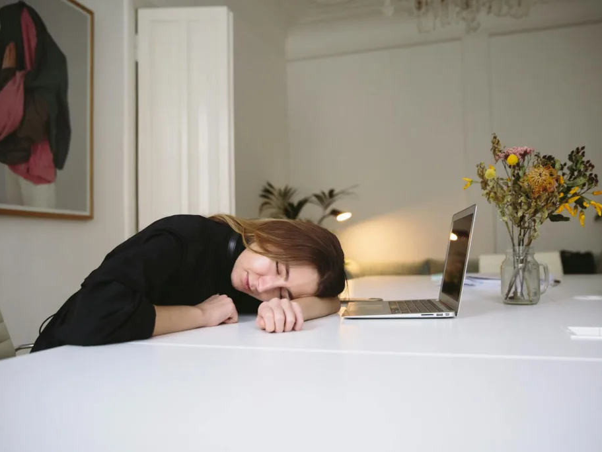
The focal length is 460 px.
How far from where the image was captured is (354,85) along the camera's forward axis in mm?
5736

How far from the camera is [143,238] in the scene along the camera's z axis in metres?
1.06

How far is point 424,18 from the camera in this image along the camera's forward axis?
18.0ft

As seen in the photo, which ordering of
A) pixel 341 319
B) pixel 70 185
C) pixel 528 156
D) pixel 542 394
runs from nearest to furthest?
pixel 542 394 < pixel 341 319 < pixel 528 156 < pixel 70 185

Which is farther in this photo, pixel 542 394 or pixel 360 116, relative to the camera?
pixel 360 116

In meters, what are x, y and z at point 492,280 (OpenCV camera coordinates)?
(0.93, 0.26, 2.26)

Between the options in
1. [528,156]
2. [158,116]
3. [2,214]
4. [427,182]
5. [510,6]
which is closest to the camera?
[528,156]

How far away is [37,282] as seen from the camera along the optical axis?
232 cm

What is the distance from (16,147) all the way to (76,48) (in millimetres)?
742

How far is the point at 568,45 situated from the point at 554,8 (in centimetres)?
42

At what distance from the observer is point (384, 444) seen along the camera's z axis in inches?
17.3

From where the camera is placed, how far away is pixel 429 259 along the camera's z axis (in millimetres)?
5204

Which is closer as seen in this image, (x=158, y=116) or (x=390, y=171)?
(x=158, y=116)

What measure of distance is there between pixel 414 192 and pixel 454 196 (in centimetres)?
44

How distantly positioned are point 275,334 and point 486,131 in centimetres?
493

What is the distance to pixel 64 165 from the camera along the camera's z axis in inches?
96.6

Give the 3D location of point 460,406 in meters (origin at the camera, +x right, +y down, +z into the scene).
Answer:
(0.17, 0.20, 0.50)

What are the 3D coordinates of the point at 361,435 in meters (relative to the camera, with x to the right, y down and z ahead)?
(0.06, 0.20, 0.46)

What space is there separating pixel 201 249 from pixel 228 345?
40cm

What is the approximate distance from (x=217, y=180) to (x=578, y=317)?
2295 millimetres

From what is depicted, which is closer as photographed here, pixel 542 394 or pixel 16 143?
pixel 542 394

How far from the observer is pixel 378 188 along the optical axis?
560 cm

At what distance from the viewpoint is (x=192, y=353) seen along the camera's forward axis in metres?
0.78
